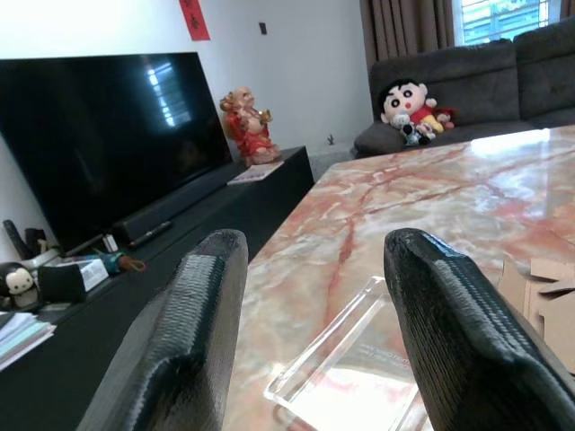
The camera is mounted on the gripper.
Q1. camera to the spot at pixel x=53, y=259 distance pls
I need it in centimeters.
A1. Roughly 120.8cm

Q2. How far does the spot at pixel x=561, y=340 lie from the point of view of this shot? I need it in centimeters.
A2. Roughly 26.9cm

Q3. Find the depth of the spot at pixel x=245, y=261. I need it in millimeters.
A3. Roughly 102mm

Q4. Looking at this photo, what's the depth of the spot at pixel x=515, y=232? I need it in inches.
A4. Roughly 17.5in

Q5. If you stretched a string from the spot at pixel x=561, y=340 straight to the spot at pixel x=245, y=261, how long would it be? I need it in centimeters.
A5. Roughly 28.4cm

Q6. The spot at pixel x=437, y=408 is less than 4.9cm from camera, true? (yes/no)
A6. No

